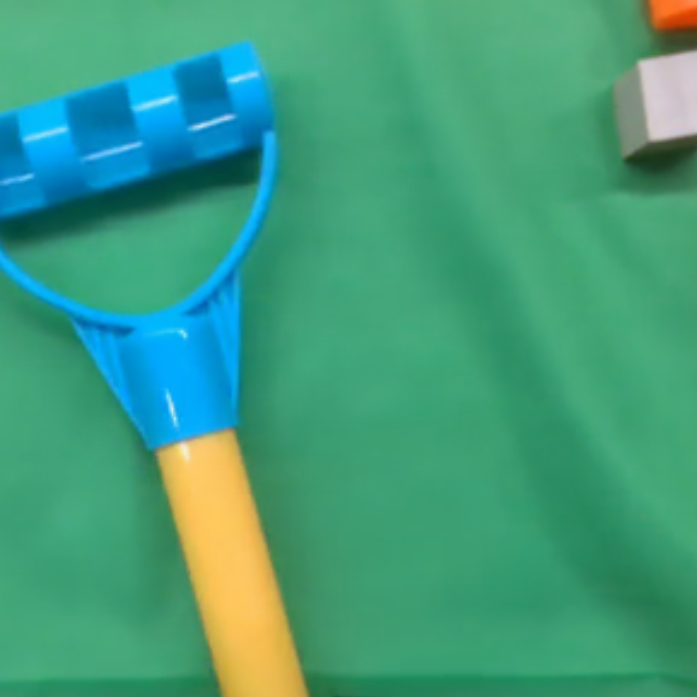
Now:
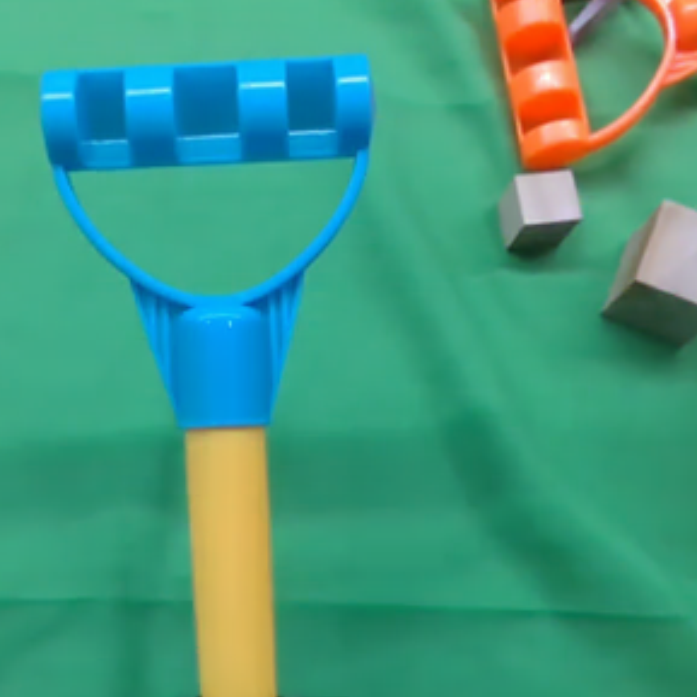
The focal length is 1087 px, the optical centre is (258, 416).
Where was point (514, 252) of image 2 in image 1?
[634, 162]
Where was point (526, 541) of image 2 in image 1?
[629, 584]
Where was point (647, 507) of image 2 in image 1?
out of view
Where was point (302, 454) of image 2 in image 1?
[330, 477]
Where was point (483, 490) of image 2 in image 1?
[573, 518]
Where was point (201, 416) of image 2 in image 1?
moved
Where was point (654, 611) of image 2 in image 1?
out of view
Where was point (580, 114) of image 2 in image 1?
out of view
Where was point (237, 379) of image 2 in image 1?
moved
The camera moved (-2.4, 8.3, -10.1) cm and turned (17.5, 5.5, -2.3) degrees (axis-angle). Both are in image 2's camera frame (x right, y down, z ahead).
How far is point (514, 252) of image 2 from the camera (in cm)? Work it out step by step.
In image 1: (634, 162)
Lens distortion: small
Corrected for the turn = (634, 162) rotated by (-17.5, -5.5, 2.3) degrees = (516, 514)
Disparity in y = 514 − 252 = 262 px
Pixels from centre = 514 − 416 = 98 px
Depth = (focal length × move down − pixels from centre × move ahead) / disparity = (1087 × 8.3 − 98 × (-10.1)) / 262 = (9022.1 − (-989.8)) / 262 = 10011.9 / 262 = 38.2 cm
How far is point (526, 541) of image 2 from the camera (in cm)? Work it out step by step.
In image 1: (629, 584)
Lens distortion: small
Corrected for the turn = (629, 584) rotated by (-17.5, -5.5, 2.3) degrees = (532, 957)
Disparity in y = 957 − 541 = 416 px
Pixels from centre = 957 − 416 = 541 px
Depth = (focal length × move down − pixels from centre × move ahead) / disparity = (1087 × 8.3 − 541 × (-10.1)) / 416 = (9022.1 − (-5464.1)) / 416 = 14486.2 / 416 = 34.8 cm
